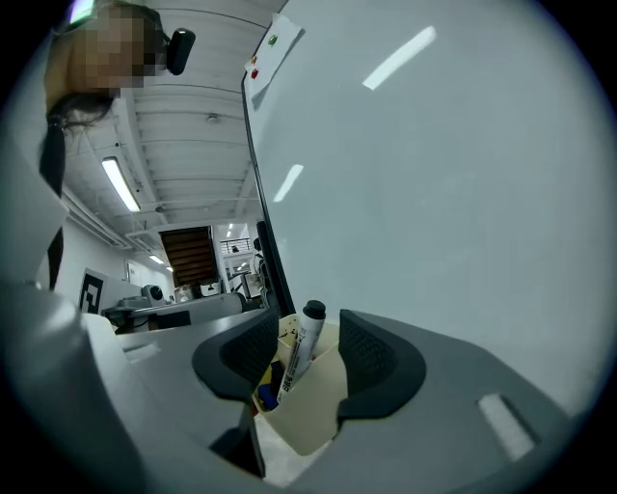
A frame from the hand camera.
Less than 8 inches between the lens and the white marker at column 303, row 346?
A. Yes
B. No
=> A
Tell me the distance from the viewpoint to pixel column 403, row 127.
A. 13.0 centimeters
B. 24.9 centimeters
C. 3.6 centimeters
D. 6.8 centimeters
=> D
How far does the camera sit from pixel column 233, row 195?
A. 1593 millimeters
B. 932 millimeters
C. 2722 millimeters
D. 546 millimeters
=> C
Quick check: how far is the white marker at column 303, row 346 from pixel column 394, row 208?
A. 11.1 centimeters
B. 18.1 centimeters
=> A
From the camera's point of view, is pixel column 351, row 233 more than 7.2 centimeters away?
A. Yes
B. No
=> A
